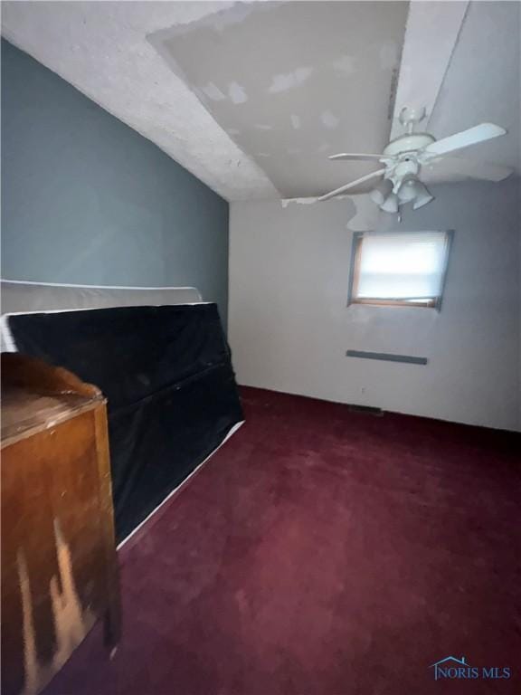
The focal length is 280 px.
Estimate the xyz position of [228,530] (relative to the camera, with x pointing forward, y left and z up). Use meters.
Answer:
(1.63, 0.19, -1.07)

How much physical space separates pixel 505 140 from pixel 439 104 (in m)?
0.83

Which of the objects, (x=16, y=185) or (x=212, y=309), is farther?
(x=212, y=309)

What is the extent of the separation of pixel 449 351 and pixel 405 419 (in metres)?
0.88

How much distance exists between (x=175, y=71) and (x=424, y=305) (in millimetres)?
2957

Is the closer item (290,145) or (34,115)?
(34,115)

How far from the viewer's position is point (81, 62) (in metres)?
1.49

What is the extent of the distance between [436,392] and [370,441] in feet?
3.64

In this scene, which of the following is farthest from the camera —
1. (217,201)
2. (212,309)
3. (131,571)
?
(217,201)

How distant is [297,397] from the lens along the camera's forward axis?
12.1ft

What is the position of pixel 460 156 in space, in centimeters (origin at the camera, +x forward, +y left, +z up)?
(234, -168, 160)

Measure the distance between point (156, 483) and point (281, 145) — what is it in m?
2.67

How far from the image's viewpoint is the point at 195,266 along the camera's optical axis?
3086mm

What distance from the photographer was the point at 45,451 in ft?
2.63

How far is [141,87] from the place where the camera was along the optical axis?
5.41ft

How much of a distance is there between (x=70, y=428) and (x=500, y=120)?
284 cm

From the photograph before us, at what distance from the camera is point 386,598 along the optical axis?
1298 millimetres

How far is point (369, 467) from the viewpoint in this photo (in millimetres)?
2279

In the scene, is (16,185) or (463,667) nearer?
(463,667)

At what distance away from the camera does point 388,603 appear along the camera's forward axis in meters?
1.28

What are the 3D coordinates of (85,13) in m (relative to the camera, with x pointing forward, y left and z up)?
(1.21, 0.76, 1.44)

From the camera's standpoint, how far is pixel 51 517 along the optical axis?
0.84 m

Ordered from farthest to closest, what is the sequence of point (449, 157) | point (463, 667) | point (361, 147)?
point (361, 147), point (449, 157), point (463, 667)
